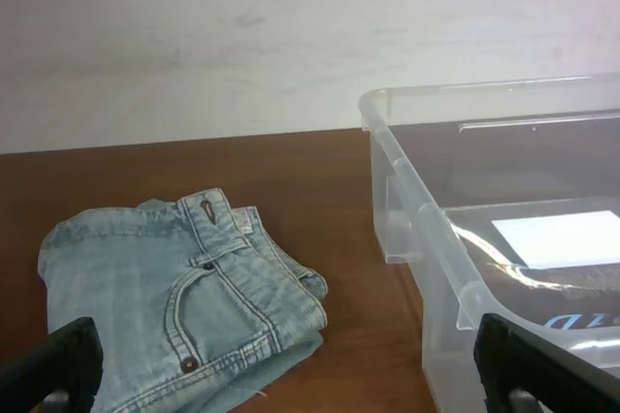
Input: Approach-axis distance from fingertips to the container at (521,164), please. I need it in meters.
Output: About 0.287 m, forward only.
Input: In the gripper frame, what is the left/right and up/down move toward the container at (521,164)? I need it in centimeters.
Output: Aligning the claw with the container at (521,164) in gripper coordinates takes 22.8 cm to the right and 6.3 cm down.
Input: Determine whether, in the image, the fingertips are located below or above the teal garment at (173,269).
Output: In the image, the fingertips are below the teal garment at (173,269).
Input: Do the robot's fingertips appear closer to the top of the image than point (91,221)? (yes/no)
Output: No.
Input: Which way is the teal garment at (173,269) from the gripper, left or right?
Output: Pretty sure it's left.
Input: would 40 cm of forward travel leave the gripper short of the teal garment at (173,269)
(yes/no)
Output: No.
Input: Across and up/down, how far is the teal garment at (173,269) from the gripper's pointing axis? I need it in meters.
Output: The gripper should go 0.096 m to the left and 0.118 m down.
